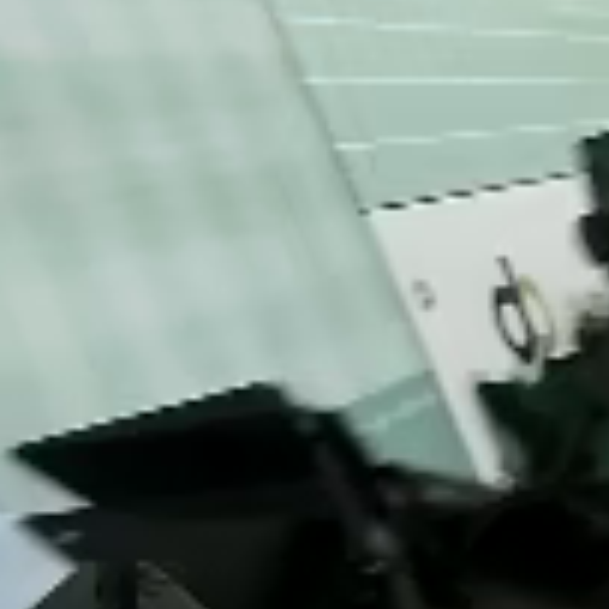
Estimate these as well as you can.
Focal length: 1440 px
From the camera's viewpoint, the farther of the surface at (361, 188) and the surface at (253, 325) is the surface at (361, 188).
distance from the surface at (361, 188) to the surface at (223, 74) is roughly 13.8 centimeters
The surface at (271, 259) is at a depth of 84.7 centimeters.
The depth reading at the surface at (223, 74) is 88.1 centimeters.
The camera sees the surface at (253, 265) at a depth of 83.0 centimeters.
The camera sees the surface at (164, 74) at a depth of 82.6 centimeters.
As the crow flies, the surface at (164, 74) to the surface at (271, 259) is 12.3 centimeters.
